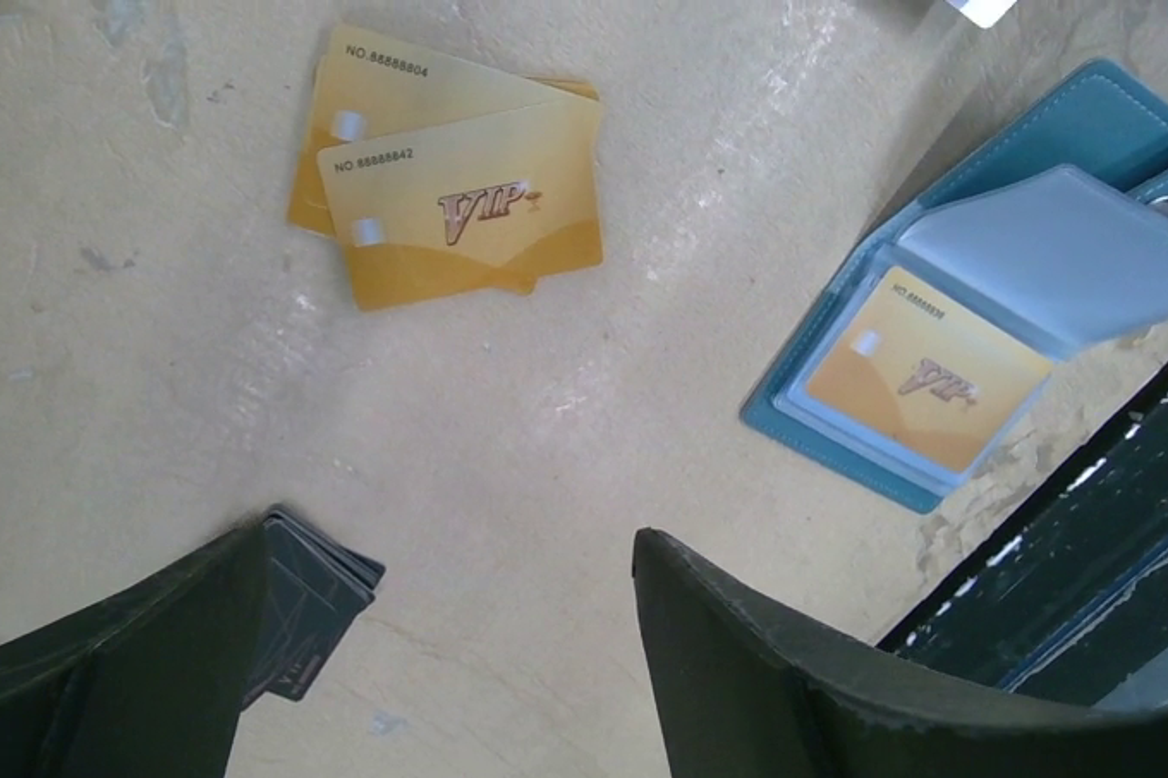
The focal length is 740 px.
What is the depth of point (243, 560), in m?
0.130
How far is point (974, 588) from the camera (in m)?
0.333
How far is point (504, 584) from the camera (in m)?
0.316
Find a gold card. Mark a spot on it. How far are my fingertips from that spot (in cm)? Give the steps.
Where the fingertips would meet: pixel (447, 540), depth ≈ 14.8 cm
Gold card: pixel (923, 370), depth ≈ 27.4 cm
Ahead = object depth - fingertip depth = 27.4 - 14.8 = 12.6 cm
Right of the fingertips ≈ 17.1 cm
Down from the fingertips ≈ -4.2 cm
Total distance = √(ahead² + right² + down²) = √(12.6² + 17.1² + (-4.2)²) = 21.7 cm
